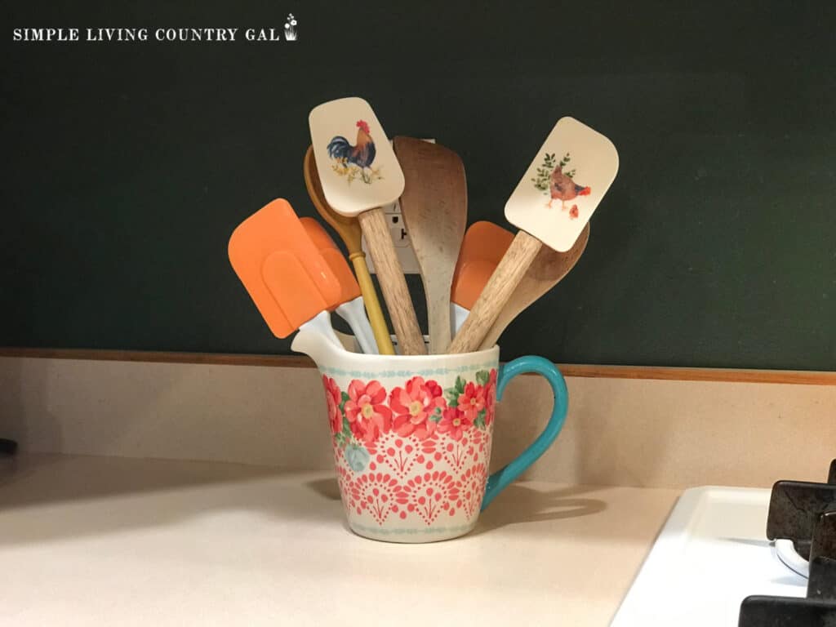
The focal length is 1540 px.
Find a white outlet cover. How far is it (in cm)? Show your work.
Position in the image: (397, 237)
Opposite edges: (389, 140), (405, 273)
Size in pixels = √((405 - 389)² + (273 - 140)²) = 134 px
Actual size ≈ 11.4 cm
Depth = focal length × actual size / size in pixels = 1540 × 11.4 / 134 = 131.0 cm
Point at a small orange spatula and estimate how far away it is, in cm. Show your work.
Position in the image: (283, 272)
Opposite edges: (253, 213), (340, 347)
Size in pixels = √((340 - 253)² + (347 - 213)²) = 160 px
Actual size ≈ 12.1 cm
Depth = focal length × actual size / size in pixels = 1540 × 12.1 / 160 = 116.5 cm
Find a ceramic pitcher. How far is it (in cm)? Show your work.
Position in the image: (420, 434)
Opposite edges: (330, 427), (549, 445)
Size in pixels = √((549 - 330)² + (445 - 427)²) = 220 px
Actual size ≈ 16.2 cm
Depth = focal length × actual size / size in pixels = 1540 × 16.2 / 220 = 113.4 cm
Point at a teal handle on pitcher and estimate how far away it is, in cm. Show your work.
Position in the image: (547, 432)
Opposite edges: (483, 509), (547, 360)
Size in pixels = √((547 - 483)² + (509 - 360)²) = 162 px
Actual size ≈ 12.5 cm
Depth = focal length × actual size / size in pixels = 1540 × 12.5 / 162 = 118.8 cm
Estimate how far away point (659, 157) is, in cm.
128.8
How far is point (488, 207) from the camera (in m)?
1.329
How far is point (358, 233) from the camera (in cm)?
122.2
